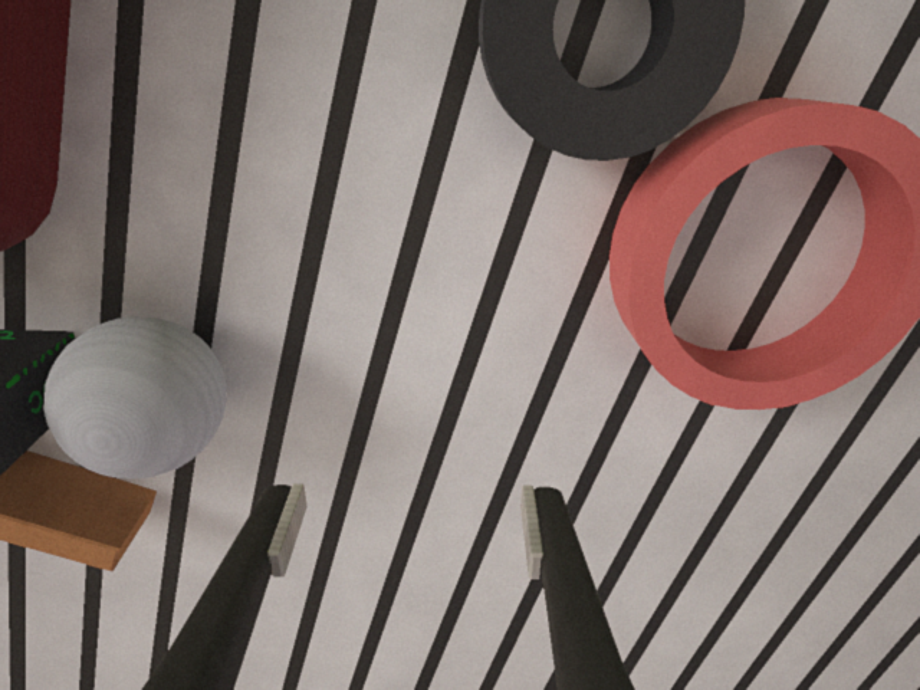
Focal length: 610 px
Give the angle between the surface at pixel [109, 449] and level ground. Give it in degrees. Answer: 8
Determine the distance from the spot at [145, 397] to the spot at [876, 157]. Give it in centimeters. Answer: 21.9
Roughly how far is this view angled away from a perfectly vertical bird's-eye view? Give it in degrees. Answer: 26
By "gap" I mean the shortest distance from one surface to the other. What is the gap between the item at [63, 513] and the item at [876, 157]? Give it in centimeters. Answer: 19.2
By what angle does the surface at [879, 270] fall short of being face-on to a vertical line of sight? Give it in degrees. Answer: 90
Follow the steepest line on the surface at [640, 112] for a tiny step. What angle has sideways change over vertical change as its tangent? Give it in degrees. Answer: 90
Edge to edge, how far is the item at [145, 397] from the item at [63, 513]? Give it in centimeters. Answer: 3.4
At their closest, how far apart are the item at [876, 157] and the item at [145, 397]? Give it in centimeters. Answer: 13.3
